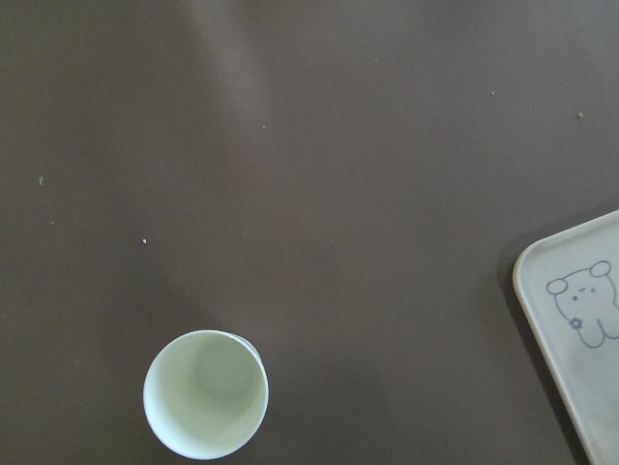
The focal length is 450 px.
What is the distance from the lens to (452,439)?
35.6cm

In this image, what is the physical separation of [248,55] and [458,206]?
224 millimetres

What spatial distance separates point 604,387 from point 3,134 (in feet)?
1.77

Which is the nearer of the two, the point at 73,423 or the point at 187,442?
the point at 187,442

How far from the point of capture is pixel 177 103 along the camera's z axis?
1.262 ft

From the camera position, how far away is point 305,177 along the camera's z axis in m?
0.38

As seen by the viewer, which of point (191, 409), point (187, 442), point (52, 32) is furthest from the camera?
point (52, 32)

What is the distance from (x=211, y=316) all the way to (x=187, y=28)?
0.819 feet

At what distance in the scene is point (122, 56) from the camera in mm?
389

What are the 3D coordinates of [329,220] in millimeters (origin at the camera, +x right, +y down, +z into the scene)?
(16, -12, 376)

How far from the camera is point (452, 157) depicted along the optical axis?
38.7 cm

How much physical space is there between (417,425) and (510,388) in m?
0.08

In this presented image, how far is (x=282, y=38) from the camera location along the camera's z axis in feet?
1.30

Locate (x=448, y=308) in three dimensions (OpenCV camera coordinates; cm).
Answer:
(11.3, 6.0, 36.9)

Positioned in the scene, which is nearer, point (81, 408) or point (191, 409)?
point (191, 409)

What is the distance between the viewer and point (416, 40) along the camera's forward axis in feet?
1.31

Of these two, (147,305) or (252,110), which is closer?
(147,305)

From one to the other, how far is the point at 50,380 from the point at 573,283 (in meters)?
0.43

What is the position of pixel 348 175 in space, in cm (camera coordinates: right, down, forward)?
(3.3, -5.0, 38.1)

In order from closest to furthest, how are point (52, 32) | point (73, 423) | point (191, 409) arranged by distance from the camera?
point (191, 409) → point (73, 423) → point (52, 32)

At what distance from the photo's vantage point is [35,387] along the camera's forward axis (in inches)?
13.83

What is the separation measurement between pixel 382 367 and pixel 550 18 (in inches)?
13.63

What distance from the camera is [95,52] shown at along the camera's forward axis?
38.8cm
